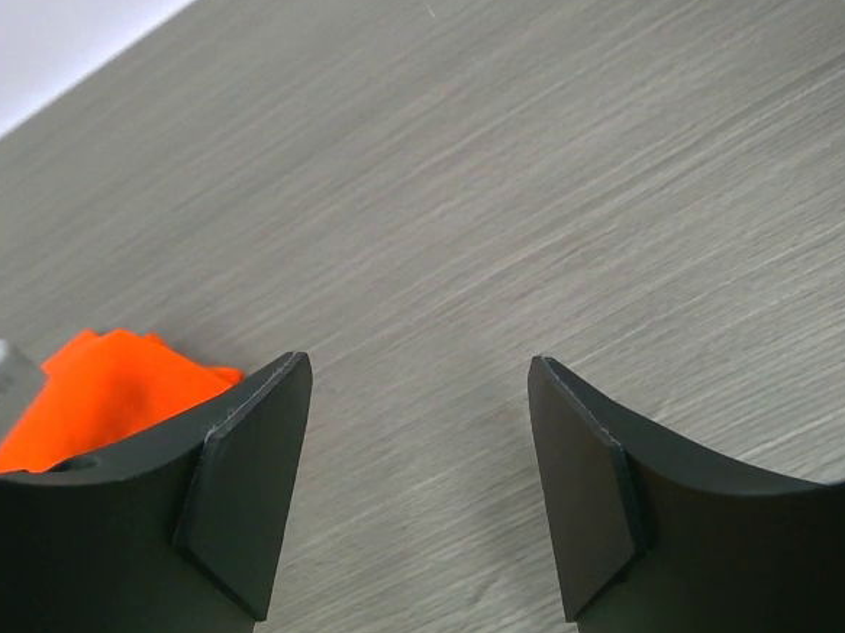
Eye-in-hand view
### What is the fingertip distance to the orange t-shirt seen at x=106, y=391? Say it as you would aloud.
twenty-four centimetres

